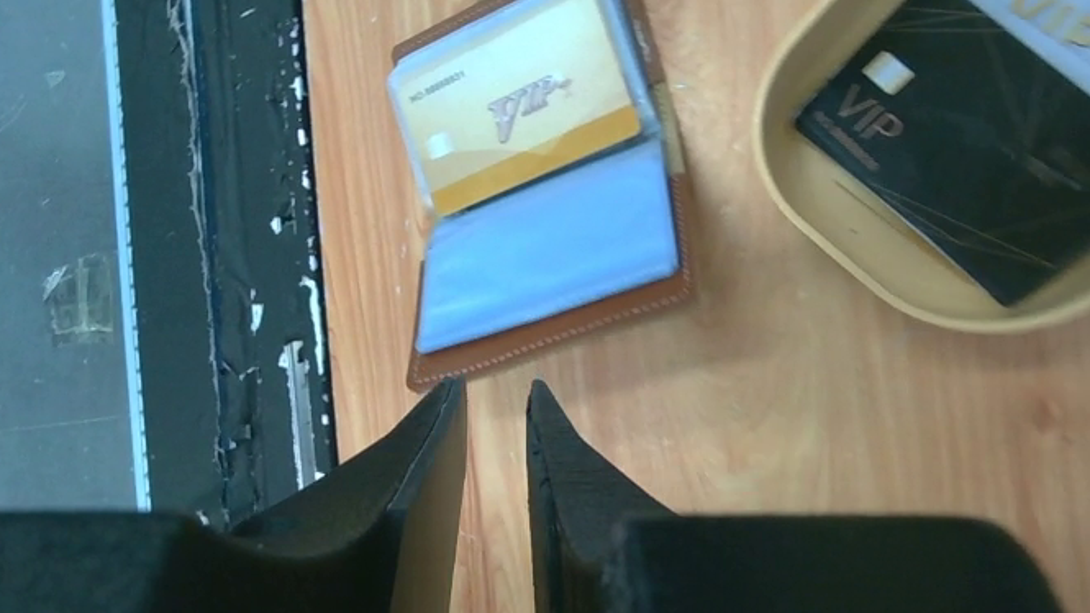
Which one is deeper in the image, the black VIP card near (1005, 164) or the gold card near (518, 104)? The gold card is further.
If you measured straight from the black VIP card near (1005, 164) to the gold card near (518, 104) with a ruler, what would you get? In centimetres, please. approx 15.5 cm
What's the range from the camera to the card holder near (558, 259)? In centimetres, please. The camera is 23.0 cm from the card holder near (558, 259).
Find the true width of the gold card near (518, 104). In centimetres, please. Close to 5.7 cm.
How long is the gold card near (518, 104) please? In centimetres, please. 8.6 cm or so.
